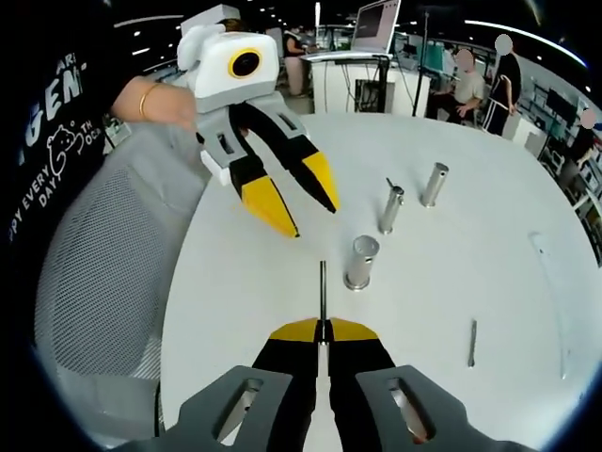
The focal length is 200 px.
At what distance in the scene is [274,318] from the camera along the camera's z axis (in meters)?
0.174

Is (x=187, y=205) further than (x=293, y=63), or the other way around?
(x=293, y=63)

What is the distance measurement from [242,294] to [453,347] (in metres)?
0.226

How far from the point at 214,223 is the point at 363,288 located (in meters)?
0.206

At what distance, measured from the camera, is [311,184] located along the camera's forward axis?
15.4 cm

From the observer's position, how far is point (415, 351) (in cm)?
14.3

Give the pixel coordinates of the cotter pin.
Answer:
[322,293]

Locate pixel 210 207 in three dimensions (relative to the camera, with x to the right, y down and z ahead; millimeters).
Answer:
(-156, -35, 271)

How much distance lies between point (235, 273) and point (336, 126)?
1.243 ft

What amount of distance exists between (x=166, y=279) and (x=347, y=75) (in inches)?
78.54

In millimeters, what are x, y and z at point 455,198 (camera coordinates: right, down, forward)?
(228, -52, 259)

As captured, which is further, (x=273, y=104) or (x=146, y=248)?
(x=146, y=248)

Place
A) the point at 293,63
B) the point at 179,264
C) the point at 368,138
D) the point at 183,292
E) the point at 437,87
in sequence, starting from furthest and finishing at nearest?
the point at 293,63
the point at 437,87
the point at 368,138
the point at 179,264
the point at 183,292

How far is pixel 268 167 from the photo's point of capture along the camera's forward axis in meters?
0.322

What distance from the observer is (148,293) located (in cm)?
20.1

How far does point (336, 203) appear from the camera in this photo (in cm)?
15.5

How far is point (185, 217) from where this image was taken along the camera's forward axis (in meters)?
0.271

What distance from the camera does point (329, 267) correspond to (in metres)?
0.204
